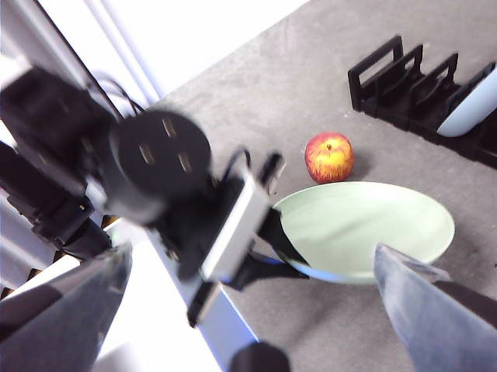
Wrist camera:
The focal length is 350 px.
Q: Toward the green plate located at (366,220): must the pale plate located at (470,105) shift left or right in the frame?
1: right
2: left
A: 2: left
Q: Across the image, toward the pale plate located at (470,105), which way does the red apple need to go? Left or right?
1: right
2: left
A: 1: right
Q: Which is it in the photo: is the red apple up or down from the green plate located at (366,220)?
1: up
2: down
A: 1: up
Q: To land on the green plate located at (366,220), should the pale plate located at (470,105) move up or down on screen?
1: up
2: down
A: 2: down
